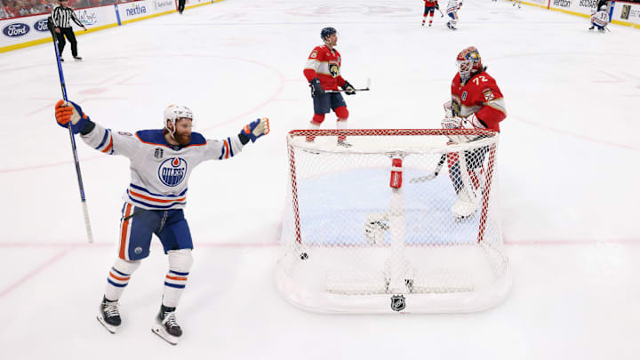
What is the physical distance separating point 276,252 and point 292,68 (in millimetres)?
6144

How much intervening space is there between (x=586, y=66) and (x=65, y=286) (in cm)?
928

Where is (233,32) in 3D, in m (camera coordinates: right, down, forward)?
(-2.76, -4.70, 12.88)

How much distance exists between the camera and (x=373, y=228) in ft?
7.82

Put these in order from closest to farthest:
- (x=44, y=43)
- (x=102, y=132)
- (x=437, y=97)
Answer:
(x=102, y=132) < (x=437, y=97) < (x=44, y=43)

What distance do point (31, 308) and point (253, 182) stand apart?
6.38ft

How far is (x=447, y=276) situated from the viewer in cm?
239

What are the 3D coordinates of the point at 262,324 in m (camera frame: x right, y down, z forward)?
(-0.31, 0.78, 2.18)

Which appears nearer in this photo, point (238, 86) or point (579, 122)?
point (579, 122)

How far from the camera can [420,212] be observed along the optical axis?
312cm

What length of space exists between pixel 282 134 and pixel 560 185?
9.85 feet

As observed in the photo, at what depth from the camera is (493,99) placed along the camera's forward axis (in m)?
2.67

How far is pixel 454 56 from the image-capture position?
902cm

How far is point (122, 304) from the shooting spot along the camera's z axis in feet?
7.57

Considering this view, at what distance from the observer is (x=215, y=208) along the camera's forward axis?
11.1 ft

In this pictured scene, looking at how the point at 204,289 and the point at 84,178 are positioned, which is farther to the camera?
the point at 84,178

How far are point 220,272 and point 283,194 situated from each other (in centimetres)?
113

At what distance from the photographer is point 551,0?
17.4 meters

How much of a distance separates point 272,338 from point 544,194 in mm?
2664

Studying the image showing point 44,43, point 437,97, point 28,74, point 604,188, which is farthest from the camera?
point 44,43

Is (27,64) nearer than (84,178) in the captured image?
No

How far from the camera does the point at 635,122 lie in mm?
5137

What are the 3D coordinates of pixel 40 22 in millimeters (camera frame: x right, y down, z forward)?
(-7775, -4376, 11242)
